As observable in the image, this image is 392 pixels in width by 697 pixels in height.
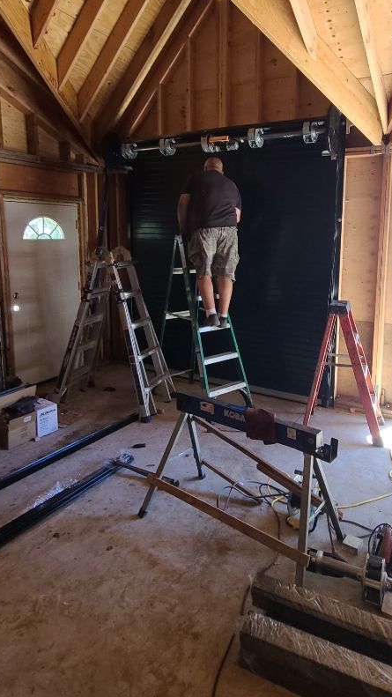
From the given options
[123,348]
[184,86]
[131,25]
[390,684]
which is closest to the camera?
[390,684]

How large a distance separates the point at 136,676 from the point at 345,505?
158 centimetres

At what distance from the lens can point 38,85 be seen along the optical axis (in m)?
4.26

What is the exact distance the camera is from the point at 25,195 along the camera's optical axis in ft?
14.7

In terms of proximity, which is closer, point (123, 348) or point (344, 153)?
point (344, 153)

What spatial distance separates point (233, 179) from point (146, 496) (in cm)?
320

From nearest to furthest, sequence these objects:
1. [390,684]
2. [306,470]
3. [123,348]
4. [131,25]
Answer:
[390,684] → [306,470] → [131,25] → [123,348]

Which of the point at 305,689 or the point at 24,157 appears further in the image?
the point at 24,157

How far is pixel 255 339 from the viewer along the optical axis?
4.68 meters

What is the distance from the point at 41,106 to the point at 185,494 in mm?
4108

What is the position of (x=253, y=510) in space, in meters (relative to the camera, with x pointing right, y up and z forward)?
(0.38, -1.01, 2.92)

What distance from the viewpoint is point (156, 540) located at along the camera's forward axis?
104 inches

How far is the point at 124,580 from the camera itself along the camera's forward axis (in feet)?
7.85

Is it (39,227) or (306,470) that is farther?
(39,227)

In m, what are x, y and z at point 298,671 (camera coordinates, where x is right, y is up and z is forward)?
(0.39, -1.19, 1.77)

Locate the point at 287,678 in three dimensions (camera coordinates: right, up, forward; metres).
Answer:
(0.36, -1.25, 1.82)

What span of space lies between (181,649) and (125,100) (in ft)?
15.2

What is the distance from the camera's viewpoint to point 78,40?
12.1 feet

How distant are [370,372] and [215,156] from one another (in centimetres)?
273

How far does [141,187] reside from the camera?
201 inches

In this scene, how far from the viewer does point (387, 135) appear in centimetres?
346

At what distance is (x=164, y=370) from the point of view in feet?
14.9

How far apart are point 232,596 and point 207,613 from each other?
0.49ft
